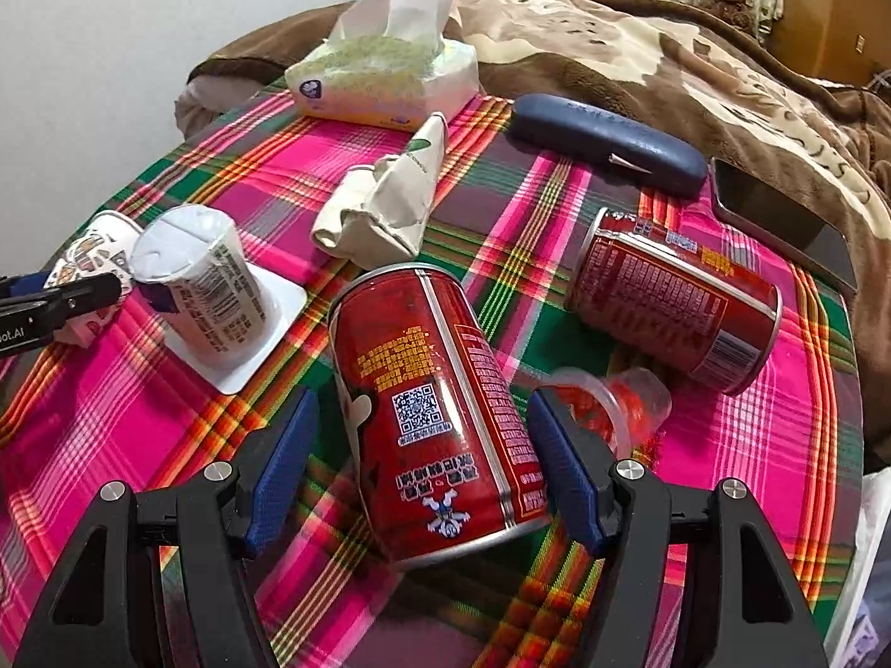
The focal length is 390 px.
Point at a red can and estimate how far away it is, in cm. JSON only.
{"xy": [451, 480], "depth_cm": 8.3}
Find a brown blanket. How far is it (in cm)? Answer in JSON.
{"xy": [664, 65], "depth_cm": 57.8}
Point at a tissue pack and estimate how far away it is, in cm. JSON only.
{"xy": [388, 68], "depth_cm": 24.3}
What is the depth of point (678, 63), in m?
0.61
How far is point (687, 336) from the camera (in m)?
0.11
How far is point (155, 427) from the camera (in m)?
0.14
